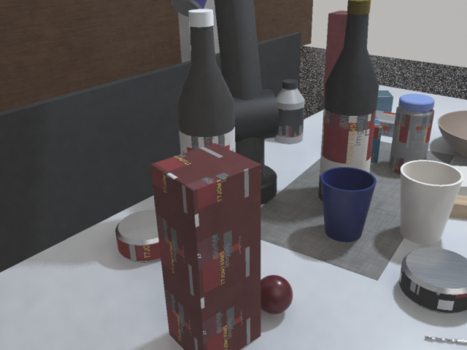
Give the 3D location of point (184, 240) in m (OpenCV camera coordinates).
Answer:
(-0.043, 0.057, 0.413)

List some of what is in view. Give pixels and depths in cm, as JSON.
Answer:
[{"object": "ball", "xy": [275, 294], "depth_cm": 51.1}, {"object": "bottle", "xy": [290, 114], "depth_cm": 94.3}]

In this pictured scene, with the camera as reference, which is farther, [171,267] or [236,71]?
[236,71]

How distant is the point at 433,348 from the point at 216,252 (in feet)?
0.83

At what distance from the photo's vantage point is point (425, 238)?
64.1 cm

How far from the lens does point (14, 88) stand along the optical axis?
351.0 centimetres

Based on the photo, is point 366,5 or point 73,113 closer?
point 366,5

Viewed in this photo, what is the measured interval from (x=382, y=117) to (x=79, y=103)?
624mm

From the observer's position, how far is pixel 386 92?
3.631 feet

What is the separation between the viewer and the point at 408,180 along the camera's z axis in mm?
615

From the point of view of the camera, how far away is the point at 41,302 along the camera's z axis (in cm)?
56.2

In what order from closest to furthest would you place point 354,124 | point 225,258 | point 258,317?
point 225,258
point 258,317
point 354,124

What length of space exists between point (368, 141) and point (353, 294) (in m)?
0.24

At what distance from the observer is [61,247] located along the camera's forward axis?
0.66 meters

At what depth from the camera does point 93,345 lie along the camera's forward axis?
0.50m

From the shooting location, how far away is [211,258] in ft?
1.36

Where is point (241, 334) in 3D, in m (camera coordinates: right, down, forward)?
(0.008, 0.161, 0.481)

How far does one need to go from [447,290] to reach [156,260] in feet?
1.16
